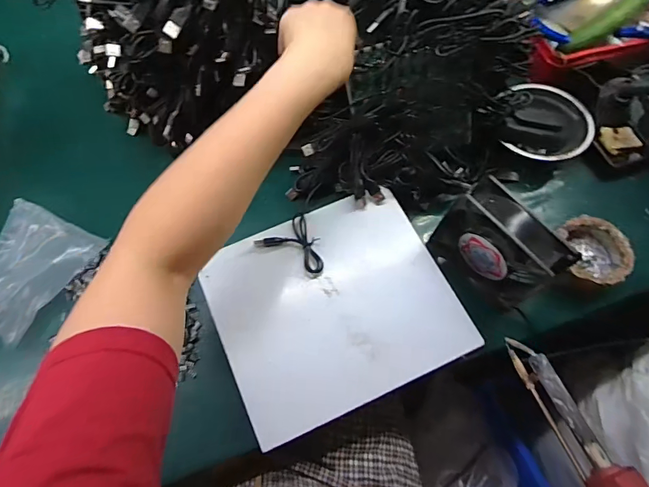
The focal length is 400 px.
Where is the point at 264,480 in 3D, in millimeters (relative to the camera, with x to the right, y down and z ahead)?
(-71, 276, 463)

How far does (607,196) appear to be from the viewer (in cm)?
57.6

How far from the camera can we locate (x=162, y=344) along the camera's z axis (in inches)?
9.49

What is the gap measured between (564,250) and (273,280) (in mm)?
295

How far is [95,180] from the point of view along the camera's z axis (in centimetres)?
69.5

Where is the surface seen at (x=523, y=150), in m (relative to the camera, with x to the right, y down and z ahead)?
(0.271, -0.127, 0.572)

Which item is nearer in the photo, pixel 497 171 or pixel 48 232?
pixel 48 232

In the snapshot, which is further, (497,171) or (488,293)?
(497,171)

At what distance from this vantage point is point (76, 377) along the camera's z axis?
8.07 inches

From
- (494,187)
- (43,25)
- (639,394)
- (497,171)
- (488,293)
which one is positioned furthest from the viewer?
(639,394)

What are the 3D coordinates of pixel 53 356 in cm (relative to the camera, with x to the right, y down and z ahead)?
(-15.5, 6.4, 21.7)

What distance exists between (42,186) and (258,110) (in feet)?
1.648

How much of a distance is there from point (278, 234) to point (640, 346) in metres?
0.726

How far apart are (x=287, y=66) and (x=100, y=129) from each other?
1.836 feet

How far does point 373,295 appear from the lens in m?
0.455

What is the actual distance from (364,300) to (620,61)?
57.8cm

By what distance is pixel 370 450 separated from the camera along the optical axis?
51.4 cm

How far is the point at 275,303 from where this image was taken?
0.440m

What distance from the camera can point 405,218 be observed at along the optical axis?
490 mm

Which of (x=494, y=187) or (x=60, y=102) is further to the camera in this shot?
(x=60, y=102)

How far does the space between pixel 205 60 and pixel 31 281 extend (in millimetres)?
327

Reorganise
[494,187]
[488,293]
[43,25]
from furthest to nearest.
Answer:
[43,25]
[488,293]
[494,187]

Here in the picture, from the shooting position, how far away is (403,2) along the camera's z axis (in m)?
0.417
